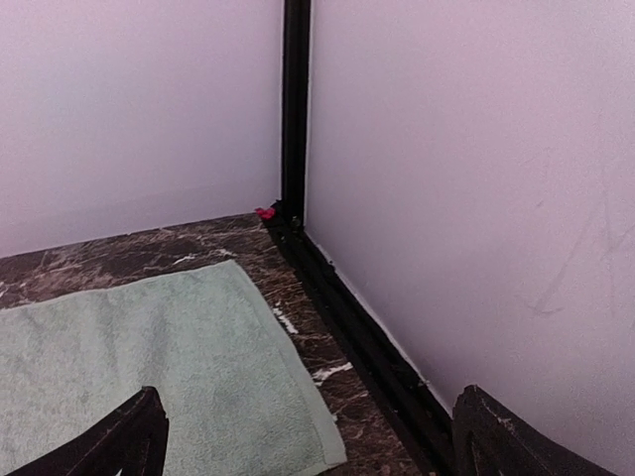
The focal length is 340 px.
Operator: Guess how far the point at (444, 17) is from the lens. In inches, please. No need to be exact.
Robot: 8 in
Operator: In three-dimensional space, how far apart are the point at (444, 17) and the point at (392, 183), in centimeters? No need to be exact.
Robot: 16 cm
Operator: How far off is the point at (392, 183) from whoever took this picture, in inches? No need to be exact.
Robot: 12 in
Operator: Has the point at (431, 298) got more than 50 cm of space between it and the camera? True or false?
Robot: false
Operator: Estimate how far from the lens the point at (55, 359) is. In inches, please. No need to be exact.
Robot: 9 in
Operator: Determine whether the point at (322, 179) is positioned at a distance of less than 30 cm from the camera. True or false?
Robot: false
